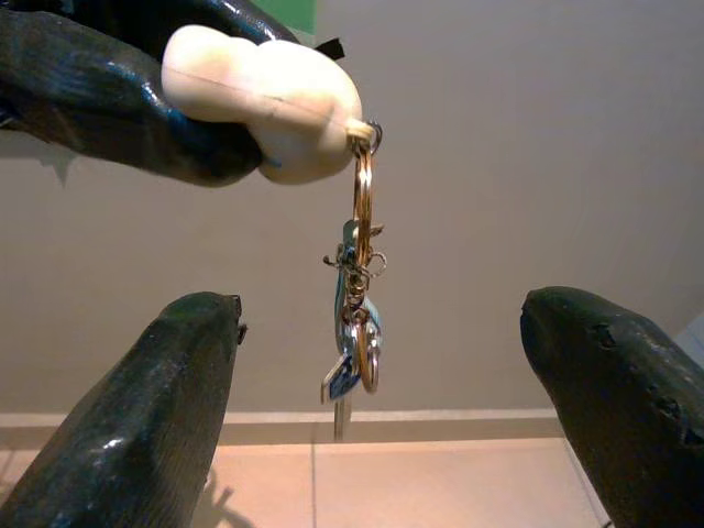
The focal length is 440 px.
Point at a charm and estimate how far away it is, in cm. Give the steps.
Pixel: (265, 99)
Edges: (182, 28), (351, 160)
Apparent size = sqrt((351 - 182)**2 + (160 - 28)**2) = 214 px
Physical size ~ 3.8 cm
Depth = focal length * physical size / apparent size = 440 * 3.8 / 214 = 7.8 cm
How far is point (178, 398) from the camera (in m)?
0.065
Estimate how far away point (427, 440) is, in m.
0.869
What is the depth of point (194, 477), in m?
0.071
